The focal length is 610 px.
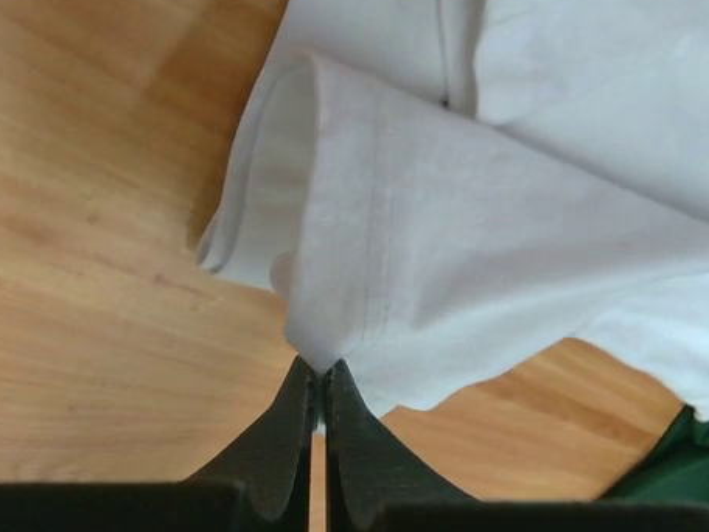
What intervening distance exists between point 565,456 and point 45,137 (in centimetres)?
32.6

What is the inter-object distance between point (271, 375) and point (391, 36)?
12.5 centimetres

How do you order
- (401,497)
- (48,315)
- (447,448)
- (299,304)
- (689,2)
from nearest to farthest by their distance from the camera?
(401,497) < (299,304) < (48,315) < (689,2) < (447,448)

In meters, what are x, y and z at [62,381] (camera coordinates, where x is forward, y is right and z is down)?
(0.188, -0.093, 0.037)

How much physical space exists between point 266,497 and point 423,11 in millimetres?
160

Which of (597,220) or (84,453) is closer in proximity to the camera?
(84,453)

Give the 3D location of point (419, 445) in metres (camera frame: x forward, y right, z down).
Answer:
(0.289, 0.031, 0.086)

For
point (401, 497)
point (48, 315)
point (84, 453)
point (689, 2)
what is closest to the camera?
point (401, 497)

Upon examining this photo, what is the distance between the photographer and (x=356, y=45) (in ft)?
0.598

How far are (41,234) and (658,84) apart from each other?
23.0cm

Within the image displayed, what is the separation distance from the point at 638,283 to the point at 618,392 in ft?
0.395

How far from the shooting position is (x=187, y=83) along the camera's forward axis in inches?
6.47

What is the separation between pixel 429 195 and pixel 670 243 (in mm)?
135

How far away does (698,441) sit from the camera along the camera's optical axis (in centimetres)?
41.7

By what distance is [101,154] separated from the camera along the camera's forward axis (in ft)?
0.533

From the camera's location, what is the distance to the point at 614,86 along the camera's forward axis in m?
0.234

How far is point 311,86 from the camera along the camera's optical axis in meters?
0.175

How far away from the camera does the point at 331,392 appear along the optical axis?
11.7 cm

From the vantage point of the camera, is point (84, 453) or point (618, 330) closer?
point (84, 453)

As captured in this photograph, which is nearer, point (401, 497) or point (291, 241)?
point (401, 497)

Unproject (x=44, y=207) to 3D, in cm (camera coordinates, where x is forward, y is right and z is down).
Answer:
(16.1, -8.5, -1.6)

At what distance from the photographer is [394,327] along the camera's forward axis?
0.164 metres

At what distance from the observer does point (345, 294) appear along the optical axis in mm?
151
